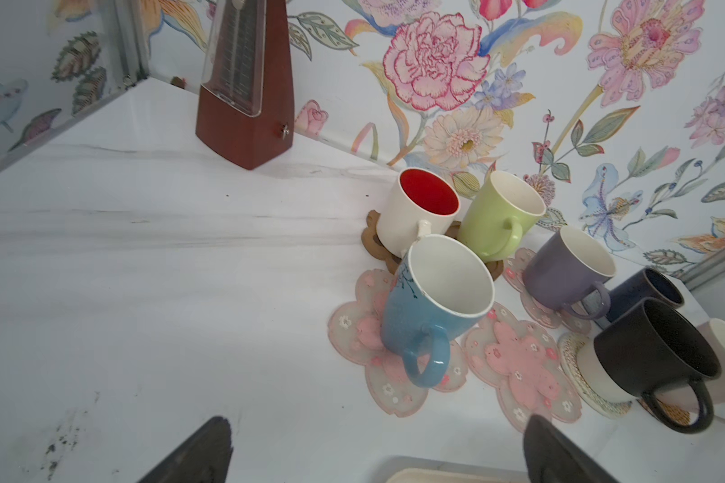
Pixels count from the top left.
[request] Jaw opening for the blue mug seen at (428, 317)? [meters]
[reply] 0.065 m
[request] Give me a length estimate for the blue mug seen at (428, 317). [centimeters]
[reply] 11.5 cm
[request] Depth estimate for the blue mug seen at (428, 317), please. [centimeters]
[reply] 23.7 cm
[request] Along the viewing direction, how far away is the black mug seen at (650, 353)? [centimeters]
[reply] 31.5 cm
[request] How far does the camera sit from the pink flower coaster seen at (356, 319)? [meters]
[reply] 0.321 m
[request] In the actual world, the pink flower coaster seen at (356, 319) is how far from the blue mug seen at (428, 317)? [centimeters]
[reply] 10.5 cm
